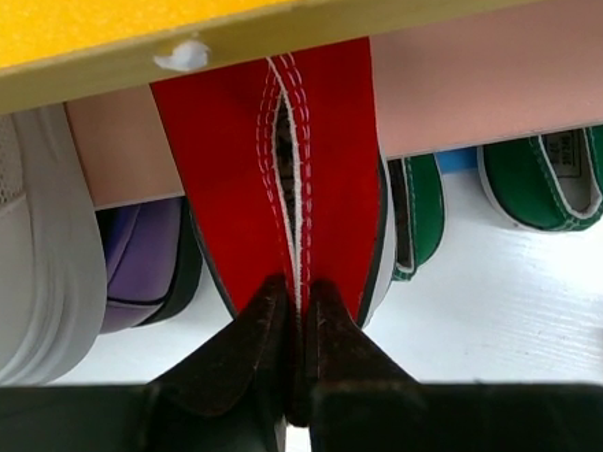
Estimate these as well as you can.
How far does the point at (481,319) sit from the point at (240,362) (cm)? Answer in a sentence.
The estimated distance from the point at (481,319) to the point at (240,362) is 25.1 centimetres.
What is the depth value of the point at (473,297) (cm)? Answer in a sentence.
The photo places the point at (473,297) at a depth of 30.8 centimetres.
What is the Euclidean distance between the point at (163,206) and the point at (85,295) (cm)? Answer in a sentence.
The point at (163,206) and the point at (85,295) sit about 9.7 centimetres from each other.
